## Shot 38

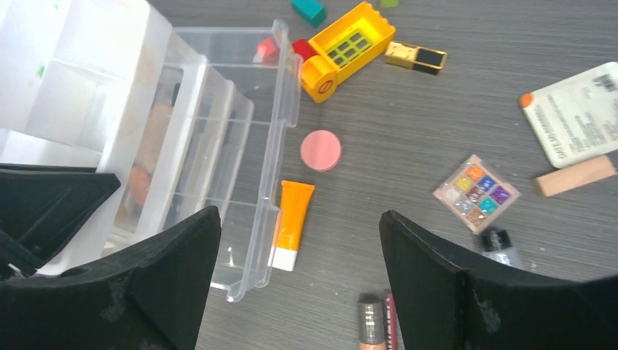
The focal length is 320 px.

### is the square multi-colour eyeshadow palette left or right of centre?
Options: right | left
right

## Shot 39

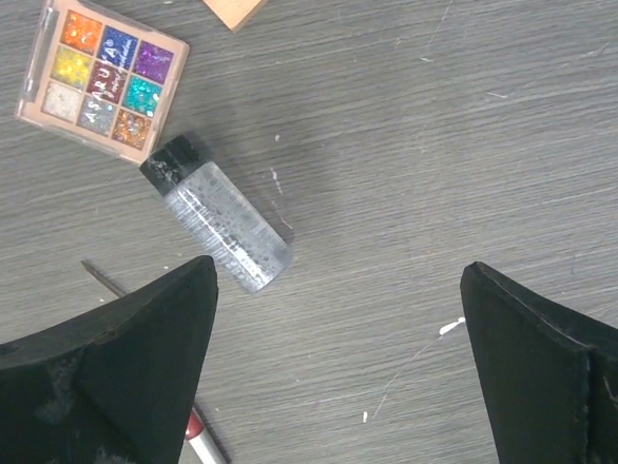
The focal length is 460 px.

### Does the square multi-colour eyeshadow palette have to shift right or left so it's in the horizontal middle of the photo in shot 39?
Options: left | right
right

